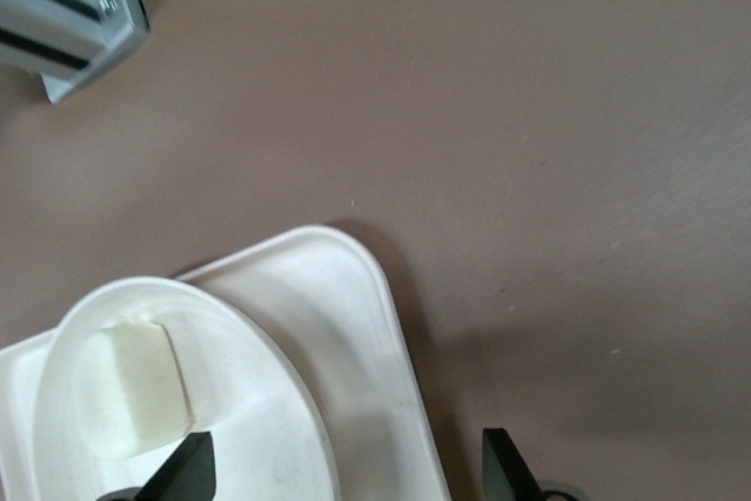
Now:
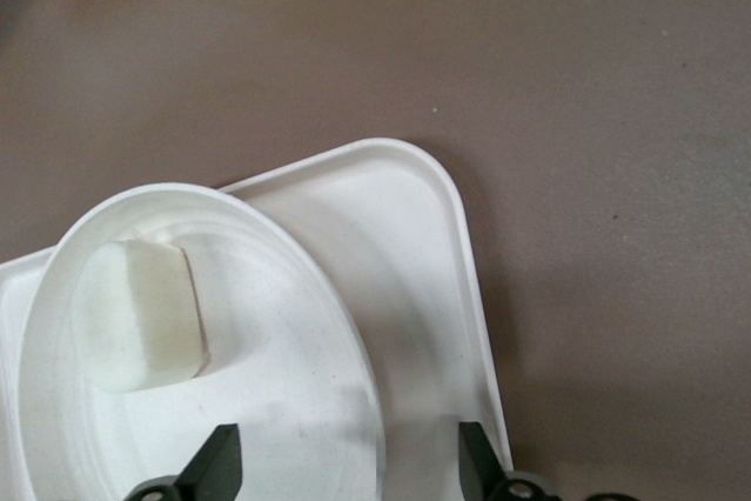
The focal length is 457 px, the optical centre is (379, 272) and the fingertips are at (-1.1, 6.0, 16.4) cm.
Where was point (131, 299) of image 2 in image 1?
[119, 380]
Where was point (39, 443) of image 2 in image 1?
out of view
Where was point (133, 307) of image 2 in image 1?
[121, 387]
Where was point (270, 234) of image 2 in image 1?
[229, 315]
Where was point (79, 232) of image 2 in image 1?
[72, 320]
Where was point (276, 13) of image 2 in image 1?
[216, 120]
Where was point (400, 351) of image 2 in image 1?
[351, 402]
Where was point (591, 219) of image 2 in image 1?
[485, 291]
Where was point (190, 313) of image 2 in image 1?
[174, 382]
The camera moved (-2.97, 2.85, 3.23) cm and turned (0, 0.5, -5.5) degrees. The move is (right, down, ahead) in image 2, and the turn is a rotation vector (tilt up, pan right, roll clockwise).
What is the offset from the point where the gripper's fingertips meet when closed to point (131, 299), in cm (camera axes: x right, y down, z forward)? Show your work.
Match in image 1: (119, 380)
Lens distortion: small
Corrected for the turn = (119, 380) rotated by (0, -0.5, 5.5) degrees = (104, 355)
Disparity in y = 355 - 299 = 56 px
Pixels from centre = 355 - 272 = 83 px
Depth = (focal length × move down - pixels from centre × move ahead) / disparity = (457 × 2.85 - 83 × 3.23) / 56 = (1302.45 - 268.09) / 56 = 1034.36 / 56 = 18.5 cm
Right of the camera = (x - centre x) × depth / focal length = (131 - 379) × 18.5 / 457 = -10.0 cm
Down from the camera = (y - centre y) × depth / focal length = (299 - 272) × 18.5 / 457 = 1.1 cm
From the fingertips = (right, down, depth) - fingertips = (-10.0, 1.1, 18.5) - (-1.1, 6.0, 16.4) = (-8.9, -4.9, 2.1) cm
Between the fingers? no
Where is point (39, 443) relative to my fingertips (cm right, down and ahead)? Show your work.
Match in image 1: out of view, so can't triangulate
Depth ≈ 22.0 cm
Right of the camera ≈ -16.6 cm
Down from the camera ≈ 8.4 cm
From the fingertips = (right, down, depth) - fingertips = (-16.6, 8.4, 22.0) - (-1.1, 6.0, 16.4) = (-15.5, 2.4, 5.6) cm
Between the fingers? no
